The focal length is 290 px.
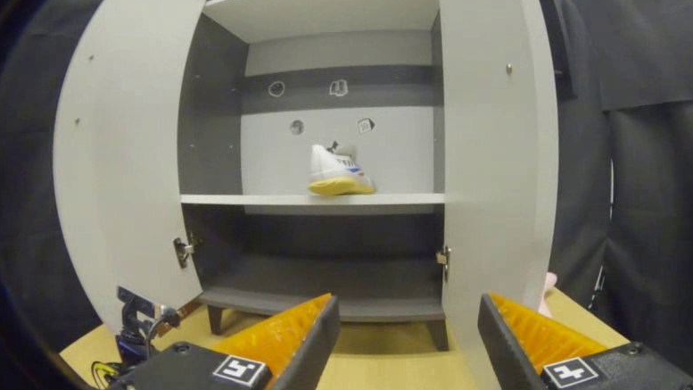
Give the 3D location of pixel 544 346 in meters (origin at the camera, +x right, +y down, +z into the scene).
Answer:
(0.072, 0.069, 0.076)

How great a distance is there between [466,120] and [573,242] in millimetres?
927

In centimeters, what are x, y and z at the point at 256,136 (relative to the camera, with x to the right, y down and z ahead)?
(-24.5, -17.2, 72.1)

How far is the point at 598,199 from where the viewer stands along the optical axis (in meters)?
0.76

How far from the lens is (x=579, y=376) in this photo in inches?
1.82

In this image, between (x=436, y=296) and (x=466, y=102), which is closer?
(x=466, y=102)

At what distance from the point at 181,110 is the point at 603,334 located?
39.77 inches

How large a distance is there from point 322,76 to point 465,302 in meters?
0.65

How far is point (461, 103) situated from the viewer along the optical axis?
0.970 feet

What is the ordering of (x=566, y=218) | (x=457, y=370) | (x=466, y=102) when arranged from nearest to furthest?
1. (x=466, y=102)
2. (x=457, y=370)
3. (x=566, y=218)

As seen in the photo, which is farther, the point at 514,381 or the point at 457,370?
the point at 457,370

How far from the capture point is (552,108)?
0.13 metres

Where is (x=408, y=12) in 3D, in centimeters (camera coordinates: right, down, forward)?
(11.5, -47.4, 52.2)

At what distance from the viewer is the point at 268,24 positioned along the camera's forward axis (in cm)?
58.1

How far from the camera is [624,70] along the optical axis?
1.780 feet

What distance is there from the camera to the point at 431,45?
24.14 inches

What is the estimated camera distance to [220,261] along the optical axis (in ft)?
1.91

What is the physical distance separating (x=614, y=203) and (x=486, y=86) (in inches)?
40.36

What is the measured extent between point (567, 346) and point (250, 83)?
83.7cm

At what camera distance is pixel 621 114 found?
0.62 metres

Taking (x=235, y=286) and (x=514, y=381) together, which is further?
(x=235, y=286)

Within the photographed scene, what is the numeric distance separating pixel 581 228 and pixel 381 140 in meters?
0.84

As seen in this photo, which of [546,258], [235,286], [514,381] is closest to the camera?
[514,381]
